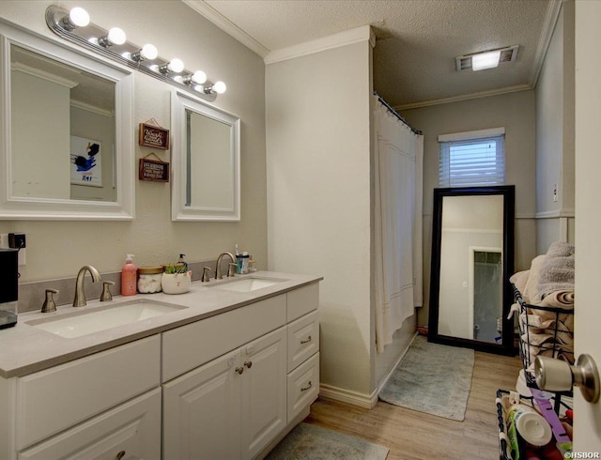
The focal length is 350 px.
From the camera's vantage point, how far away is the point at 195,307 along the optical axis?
54.7 inches

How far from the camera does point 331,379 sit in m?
2.46

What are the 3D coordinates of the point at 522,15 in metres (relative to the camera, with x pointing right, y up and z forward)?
(1.38, 1.33, 2.15)

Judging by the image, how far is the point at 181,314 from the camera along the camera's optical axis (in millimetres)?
1287

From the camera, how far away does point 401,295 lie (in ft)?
9.53

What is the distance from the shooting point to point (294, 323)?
1912 mm

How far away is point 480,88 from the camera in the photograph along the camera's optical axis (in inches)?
131

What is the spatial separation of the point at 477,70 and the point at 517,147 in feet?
2.94

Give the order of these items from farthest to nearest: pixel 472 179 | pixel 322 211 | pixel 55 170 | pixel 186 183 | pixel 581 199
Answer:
pixel 472 179 → pixel 322 211 → pixel 186 183 → pixel 55 170 → pixel 581 199

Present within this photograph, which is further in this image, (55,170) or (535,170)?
(535,170)

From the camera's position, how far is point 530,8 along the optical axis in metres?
2.08

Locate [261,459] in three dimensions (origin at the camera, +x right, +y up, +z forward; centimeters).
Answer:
(-20, -115, 174)

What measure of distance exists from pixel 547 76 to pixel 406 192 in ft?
4.22

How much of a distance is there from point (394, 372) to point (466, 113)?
2634 mm

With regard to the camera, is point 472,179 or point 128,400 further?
point 472,179

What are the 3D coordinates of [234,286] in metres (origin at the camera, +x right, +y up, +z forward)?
(-0.41, -0.35, 2.12)

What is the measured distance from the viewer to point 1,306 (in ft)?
3.62

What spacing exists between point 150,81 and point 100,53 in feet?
0.91

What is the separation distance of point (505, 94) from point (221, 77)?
9.06 ft

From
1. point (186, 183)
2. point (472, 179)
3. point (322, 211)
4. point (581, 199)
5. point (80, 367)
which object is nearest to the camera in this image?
point (581, 199)

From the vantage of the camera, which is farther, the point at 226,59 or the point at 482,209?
the point at 482,209

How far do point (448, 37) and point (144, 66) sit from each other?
6.55 ft

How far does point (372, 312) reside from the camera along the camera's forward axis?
2355mm
